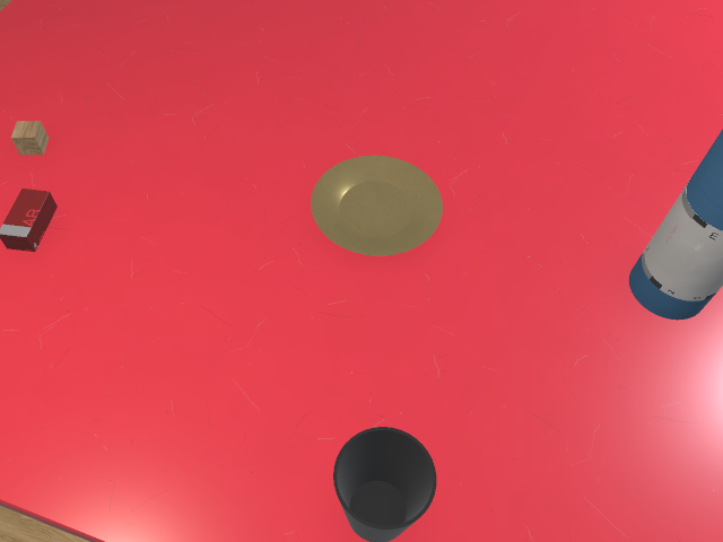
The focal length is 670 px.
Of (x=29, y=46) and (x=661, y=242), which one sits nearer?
(x=661, y=242)

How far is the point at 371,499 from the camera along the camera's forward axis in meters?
0.64

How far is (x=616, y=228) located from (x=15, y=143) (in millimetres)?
783

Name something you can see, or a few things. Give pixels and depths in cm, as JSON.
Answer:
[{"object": "plate", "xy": [376, 206], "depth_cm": 85.0}, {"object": "block", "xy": [29, 137], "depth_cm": 85.9}, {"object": "box", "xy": [27, 220], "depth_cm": 78.1}]

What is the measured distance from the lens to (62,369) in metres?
0.71

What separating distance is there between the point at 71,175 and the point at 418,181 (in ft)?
1.49

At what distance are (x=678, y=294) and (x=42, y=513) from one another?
2.250 feet

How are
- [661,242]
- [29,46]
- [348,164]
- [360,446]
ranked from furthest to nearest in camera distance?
[29,46]
[348,164]
[661,242]
[360,446]

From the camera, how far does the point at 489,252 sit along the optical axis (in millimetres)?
819

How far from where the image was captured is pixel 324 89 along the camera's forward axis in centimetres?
97.9

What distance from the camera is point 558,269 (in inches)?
31.84

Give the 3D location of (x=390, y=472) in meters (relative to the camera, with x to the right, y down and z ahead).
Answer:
(0.027, 0.190, 0.633)

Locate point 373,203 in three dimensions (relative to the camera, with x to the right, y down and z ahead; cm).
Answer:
(1.5, -8.5, 85.2)

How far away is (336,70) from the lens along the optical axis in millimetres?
1005

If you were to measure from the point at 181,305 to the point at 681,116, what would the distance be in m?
0.74

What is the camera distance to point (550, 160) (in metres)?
0.91

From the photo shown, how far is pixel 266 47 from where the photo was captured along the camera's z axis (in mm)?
1030

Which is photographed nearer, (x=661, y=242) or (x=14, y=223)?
(x=661, y=242)
